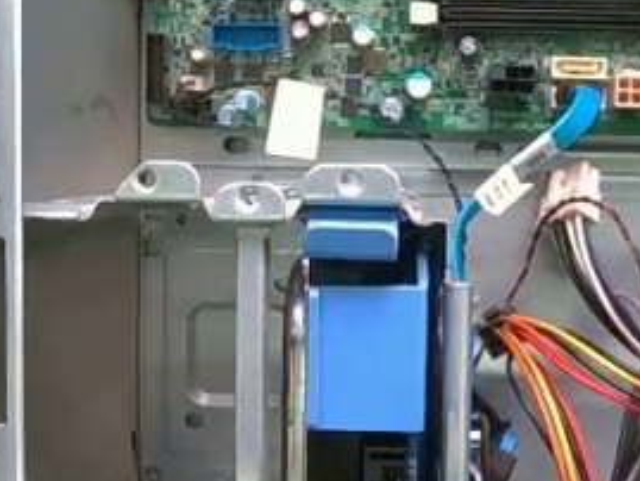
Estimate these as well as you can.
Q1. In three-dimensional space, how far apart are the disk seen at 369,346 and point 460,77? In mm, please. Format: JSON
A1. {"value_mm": 155}

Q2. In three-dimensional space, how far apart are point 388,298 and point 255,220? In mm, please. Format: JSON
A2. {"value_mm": 28}

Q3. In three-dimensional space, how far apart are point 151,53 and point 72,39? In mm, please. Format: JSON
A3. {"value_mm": 51}

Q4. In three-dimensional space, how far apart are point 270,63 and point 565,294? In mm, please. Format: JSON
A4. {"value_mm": 125}

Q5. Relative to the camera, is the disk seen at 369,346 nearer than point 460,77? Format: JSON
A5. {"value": true}

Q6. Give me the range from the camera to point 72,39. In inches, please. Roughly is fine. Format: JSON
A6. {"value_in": 10}

